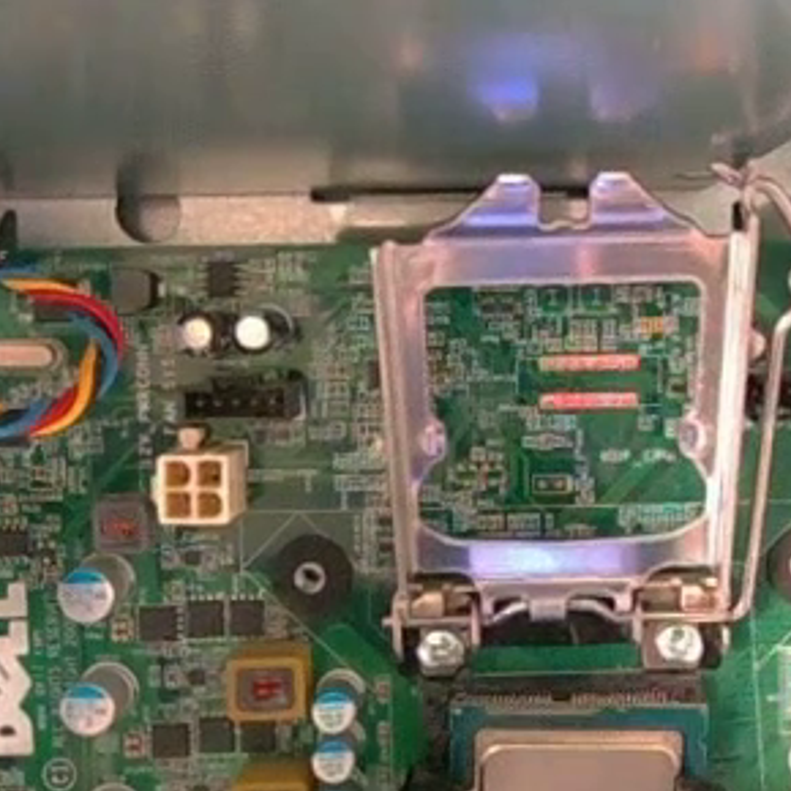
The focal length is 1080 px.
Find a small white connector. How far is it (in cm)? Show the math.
Pixel: (197, 484)
Edges: (154, 485), (244, 485)
Span in the image = 244 − 154 = 90 px
Actual span ≈ 1.2 cm
Depth = focal length × actual span / span in the image = 1080 × 1.2 / 90 = 14.4 cm
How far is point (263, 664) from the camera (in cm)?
15.8
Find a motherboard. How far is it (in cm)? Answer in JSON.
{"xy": [124, 666], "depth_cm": 16.4}
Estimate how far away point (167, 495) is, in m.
0.152
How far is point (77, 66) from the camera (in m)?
0.088
